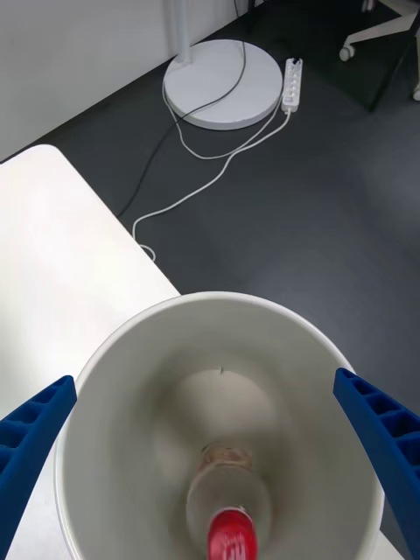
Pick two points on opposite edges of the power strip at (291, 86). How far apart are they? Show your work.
Actual size ≈ 7.8 cm
Endpoints: (283, 86), (300, 87)
Size in the image = sqrt((300 - 283)^2 + (87 - 86)^2) = 17 px
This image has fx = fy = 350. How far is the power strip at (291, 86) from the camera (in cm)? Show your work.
Depth = focal length * actual size / size in the image = 350 * 7.8 / 17 = 160.6 cm
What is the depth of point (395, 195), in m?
1.389
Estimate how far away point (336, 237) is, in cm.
132.1
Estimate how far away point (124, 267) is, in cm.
52.3
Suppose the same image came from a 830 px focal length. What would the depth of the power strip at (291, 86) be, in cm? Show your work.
Depth = focal length * actual size / size in the image = 830 * 7.8 / 17 = 380.8 cm
